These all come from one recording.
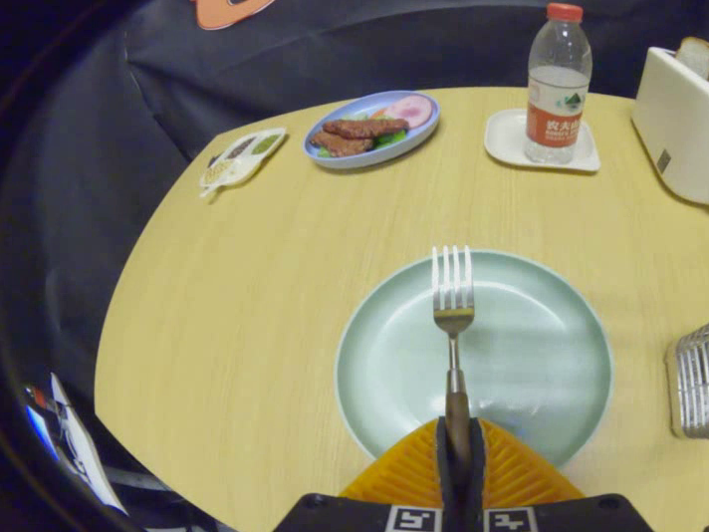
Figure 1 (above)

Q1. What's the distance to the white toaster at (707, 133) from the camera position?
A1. 0.126 m.

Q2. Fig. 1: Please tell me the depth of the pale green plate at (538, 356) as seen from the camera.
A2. 0.195 m from the camera.

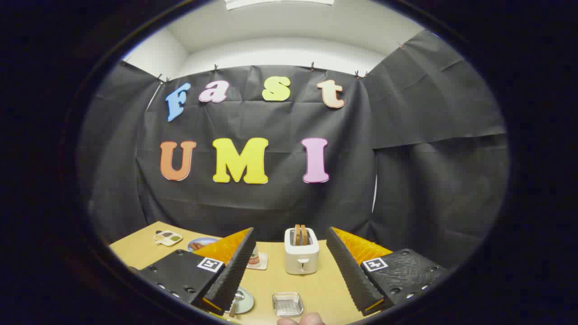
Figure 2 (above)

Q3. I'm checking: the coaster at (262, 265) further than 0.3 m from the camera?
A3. Yep

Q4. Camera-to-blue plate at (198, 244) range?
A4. It's 0.489 m away.

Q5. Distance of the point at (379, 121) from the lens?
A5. Its depth is about 0.783 m.

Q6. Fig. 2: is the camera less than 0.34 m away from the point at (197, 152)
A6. Nope

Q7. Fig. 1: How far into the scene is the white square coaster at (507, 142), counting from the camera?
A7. About 0.346 m.

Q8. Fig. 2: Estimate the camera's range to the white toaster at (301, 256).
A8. 0.380 m from the camera.

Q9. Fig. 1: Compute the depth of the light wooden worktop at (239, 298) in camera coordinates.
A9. Around 0.350 m.

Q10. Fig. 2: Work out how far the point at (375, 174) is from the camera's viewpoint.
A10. 0.814 m.

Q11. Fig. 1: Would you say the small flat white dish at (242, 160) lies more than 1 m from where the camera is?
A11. Nope

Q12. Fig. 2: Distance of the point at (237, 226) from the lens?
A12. About 0.762 m.

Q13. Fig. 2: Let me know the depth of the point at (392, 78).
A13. Its depth is about 0.584 m.

